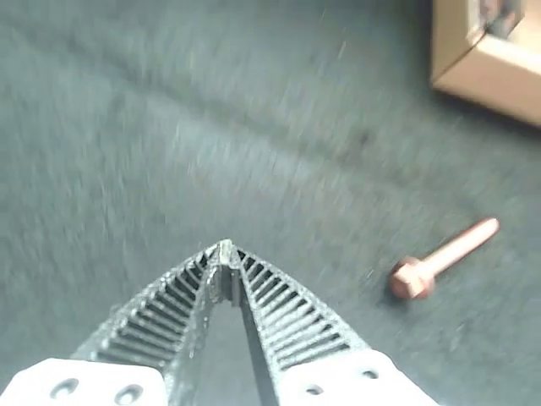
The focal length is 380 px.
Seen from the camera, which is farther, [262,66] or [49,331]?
[262,66]

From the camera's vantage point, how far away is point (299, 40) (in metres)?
0.216

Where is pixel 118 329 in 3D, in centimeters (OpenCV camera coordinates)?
(-3.2, 2.9, 8.4)

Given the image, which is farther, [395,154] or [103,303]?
[395,154]

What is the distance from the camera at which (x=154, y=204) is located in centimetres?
16.4

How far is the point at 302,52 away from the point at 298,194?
8.5 cm

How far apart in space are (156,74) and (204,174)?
0.057 metres

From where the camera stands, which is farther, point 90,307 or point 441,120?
point 441,120

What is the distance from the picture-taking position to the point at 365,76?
220 mm

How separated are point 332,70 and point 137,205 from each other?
0.425 feet

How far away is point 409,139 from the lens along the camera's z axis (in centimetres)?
21.2

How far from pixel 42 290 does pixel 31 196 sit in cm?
3.8

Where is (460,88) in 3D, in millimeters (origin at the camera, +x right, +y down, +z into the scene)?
(118, -66, 230)

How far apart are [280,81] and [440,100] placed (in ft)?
0.328

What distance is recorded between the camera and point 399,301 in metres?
0.179

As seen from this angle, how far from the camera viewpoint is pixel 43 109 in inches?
6.63

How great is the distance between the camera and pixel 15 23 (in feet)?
0.589

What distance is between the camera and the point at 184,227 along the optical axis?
164 mm

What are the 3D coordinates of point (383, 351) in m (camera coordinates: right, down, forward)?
(0.053, 0.067, 0.170)

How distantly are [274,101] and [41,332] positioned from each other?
14.4cm

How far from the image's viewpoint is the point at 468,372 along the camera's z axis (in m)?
0.180
